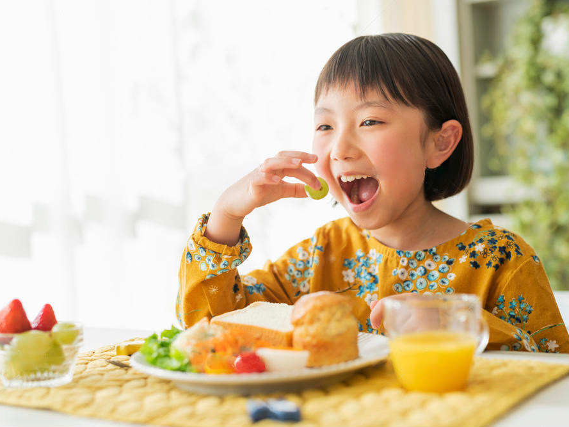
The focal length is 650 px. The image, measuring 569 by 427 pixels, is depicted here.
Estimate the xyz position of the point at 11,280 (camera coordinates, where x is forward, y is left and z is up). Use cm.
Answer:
(173, 72, -18)

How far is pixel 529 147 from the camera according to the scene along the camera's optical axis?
3443 mm

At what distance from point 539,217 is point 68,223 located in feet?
8.15

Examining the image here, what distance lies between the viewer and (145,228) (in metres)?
2.10

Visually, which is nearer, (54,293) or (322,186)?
(322,186)

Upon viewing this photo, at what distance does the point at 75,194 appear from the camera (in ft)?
6.12

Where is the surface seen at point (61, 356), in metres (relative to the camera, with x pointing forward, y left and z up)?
(0.74, 0.25, -0.16)

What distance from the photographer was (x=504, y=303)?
1164 mm

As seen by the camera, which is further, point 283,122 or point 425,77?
point 283,122

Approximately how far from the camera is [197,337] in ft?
2.40

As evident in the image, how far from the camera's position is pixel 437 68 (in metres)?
1.26

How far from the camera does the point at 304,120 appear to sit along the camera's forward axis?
244 centimetres

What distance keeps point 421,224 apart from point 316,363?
0.69 metres

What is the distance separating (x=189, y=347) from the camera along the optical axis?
73cm

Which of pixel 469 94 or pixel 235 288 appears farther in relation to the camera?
pixel 469 94

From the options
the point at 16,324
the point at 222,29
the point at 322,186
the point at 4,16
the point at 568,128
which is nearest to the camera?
the point at 16,324

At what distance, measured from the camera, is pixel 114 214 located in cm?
196

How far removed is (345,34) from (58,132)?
1.13m

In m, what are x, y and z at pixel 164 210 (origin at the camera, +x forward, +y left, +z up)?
(2.12, 0.39, 0.01)

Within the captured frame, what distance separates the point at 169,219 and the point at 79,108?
0.47 m

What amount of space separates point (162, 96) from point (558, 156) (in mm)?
2185

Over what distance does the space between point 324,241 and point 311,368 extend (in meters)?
0.70

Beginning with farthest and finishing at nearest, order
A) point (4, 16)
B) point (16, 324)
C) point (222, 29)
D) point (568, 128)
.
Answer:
point (568, 128) → point (222, 29) → point (4, 16) → point (16, 324)
